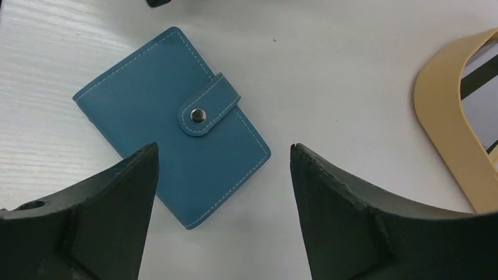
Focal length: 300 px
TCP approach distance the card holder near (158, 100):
4 centimeters.
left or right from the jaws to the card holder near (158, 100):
Left.
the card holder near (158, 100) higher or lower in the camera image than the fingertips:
Higher.
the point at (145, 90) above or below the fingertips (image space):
Above.
